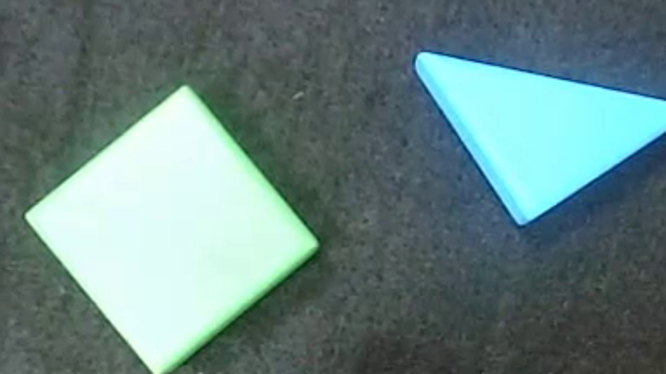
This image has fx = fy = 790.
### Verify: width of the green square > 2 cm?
Yes.

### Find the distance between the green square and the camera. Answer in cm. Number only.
13.1

